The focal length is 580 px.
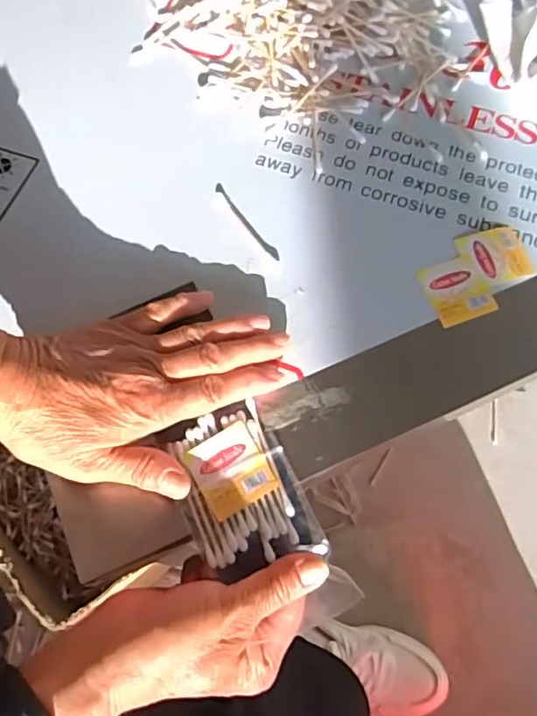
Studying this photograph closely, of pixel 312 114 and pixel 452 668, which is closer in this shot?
pixel 312 114

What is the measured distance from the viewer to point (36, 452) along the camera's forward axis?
29.9 centimetres

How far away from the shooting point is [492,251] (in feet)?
1.264

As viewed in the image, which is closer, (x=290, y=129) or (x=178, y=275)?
(x=178, y=275)

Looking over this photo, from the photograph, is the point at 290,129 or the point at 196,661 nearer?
the point at 196,661

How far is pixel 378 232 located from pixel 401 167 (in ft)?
0.188

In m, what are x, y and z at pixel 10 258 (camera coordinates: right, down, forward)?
(-0.172, -0.067, 0.383)

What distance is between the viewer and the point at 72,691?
0.823ft

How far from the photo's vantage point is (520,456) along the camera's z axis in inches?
31.39

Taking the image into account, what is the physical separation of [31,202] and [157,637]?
0.972 feet

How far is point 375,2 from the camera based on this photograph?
42.1cm

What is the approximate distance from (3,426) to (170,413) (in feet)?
0.277

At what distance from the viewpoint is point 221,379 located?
33.4 cm

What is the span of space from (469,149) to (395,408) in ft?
0.680

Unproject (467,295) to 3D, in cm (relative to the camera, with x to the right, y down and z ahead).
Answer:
(12.9, -4.0, 37.5)

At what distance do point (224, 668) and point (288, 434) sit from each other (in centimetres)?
12.6

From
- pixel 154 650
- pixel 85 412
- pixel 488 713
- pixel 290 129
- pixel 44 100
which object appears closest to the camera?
pixel 154 650

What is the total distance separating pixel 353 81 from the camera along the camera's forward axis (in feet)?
1.445

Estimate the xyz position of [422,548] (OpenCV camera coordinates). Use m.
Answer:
(0.199, 0.245, 0.752)

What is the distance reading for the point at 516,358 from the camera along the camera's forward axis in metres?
0.358

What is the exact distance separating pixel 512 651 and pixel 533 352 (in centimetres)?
52.6

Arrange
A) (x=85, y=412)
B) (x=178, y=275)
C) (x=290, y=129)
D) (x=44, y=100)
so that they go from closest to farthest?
(x=85, y=412), (x=178, y=275), (x=290, y=129), (x=44, y=100)

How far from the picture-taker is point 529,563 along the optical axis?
0.750 metres
